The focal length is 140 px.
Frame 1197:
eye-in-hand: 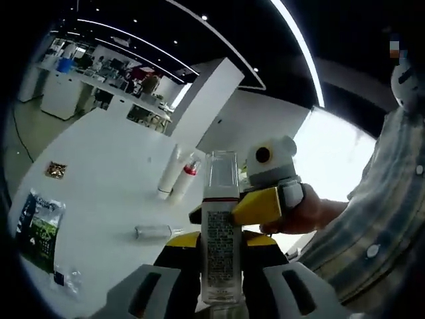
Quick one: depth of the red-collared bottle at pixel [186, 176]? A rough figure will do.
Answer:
~40cm
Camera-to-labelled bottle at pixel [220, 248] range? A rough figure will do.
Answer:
~8cm
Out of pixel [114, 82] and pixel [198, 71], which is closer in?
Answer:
pixel [114, 82]
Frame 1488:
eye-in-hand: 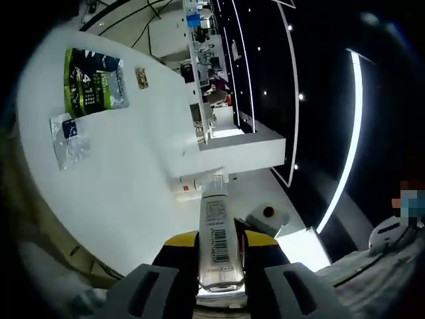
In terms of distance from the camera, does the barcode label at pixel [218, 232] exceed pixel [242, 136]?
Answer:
no
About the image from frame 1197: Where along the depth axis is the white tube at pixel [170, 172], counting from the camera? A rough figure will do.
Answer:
~38cm
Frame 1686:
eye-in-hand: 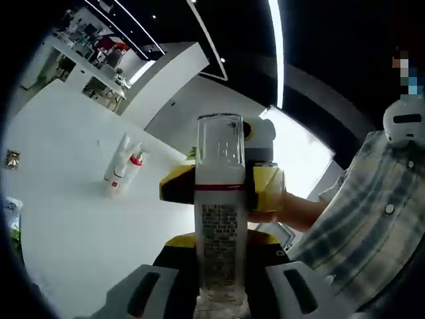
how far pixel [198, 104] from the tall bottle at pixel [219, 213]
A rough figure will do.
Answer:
~340cm
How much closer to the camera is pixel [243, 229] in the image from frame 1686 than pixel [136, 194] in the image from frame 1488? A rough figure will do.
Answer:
16cm
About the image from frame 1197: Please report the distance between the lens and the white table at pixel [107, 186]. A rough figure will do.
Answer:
~29cm
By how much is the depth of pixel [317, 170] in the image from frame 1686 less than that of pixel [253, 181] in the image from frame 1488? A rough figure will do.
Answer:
151cm
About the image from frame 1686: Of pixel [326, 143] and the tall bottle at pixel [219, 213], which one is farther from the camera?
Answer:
pixel [326, 143]
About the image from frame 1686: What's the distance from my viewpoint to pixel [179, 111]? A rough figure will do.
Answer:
~315cm
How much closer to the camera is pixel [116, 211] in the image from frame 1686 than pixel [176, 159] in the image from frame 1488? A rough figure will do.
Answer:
25cm
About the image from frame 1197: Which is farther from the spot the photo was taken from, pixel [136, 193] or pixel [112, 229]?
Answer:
pixel [136, 193]
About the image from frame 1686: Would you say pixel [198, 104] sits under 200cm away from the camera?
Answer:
no
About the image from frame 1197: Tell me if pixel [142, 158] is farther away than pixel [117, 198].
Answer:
yes
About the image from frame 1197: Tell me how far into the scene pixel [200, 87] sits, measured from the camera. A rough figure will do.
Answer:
~241cm
